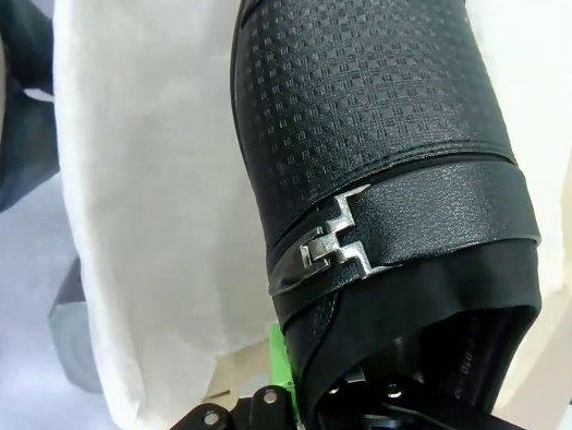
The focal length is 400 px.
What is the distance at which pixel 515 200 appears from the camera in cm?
9.4

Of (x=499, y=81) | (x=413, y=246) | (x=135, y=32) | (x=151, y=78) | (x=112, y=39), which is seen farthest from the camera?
(x=499, y=81)

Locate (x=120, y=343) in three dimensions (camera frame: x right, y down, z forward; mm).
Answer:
(-82, 64, 179)

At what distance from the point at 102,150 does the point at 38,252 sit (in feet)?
4.013

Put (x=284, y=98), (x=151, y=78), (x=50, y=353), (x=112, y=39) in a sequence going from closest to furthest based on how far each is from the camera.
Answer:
(x=284, y=98) < (x=112, y=39) < (x=151, y=78) < (x=50, y=353)

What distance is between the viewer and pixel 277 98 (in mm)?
117

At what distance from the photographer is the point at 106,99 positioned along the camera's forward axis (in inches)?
6.60

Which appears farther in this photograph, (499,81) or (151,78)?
(499,81)

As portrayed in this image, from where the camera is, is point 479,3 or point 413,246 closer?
point 413,246

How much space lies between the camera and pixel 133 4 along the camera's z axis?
0.209 meters

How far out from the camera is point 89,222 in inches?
6.39

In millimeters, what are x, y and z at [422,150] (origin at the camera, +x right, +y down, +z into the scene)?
(35, -16, 96)

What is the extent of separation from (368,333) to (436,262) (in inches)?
0.96

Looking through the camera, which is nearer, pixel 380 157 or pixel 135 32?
pixel 380 157

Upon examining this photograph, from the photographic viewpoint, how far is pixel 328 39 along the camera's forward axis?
0.108 meters

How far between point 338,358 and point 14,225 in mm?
1350

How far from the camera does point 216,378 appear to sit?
10.00 inches

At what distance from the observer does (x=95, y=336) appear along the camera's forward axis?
0.176 m

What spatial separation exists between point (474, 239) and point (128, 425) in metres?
0.198

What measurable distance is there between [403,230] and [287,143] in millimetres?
44

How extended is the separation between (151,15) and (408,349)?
25.4 cm

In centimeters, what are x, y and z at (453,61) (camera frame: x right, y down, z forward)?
(5.0, -4.5, 10.5)

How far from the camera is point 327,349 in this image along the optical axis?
101mm
